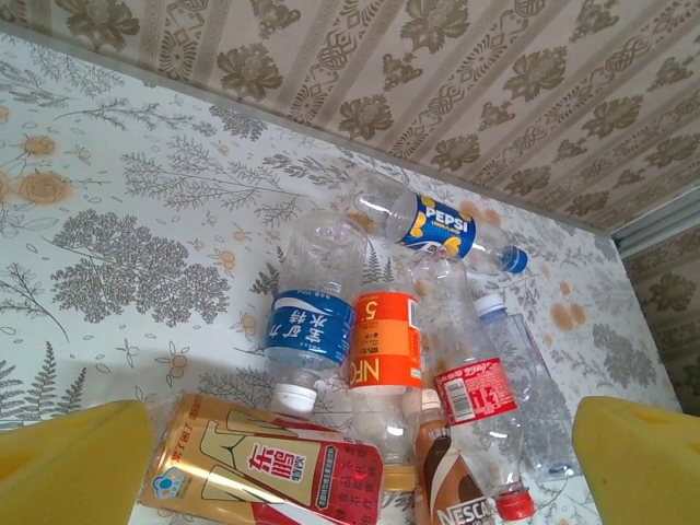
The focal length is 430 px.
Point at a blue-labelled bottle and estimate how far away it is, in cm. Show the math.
Location: (312, 328)
Edges: (273, 306), (353, 322)
Span in the image = √((353 - 273)² + (322 - 306)²) = 82 px
True span ≈ 6.2 cm
Distance from the camera = focal length × true span / span in the image = 430 × 6.2 / 82 = 32.5 cm
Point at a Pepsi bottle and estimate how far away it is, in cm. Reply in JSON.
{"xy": [438, 224], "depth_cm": 42.8}
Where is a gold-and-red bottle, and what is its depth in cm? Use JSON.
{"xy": [273, 465], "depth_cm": 24.6}
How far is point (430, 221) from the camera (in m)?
0.424
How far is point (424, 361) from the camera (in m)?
0.417
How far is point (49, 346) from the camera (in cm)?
27.3
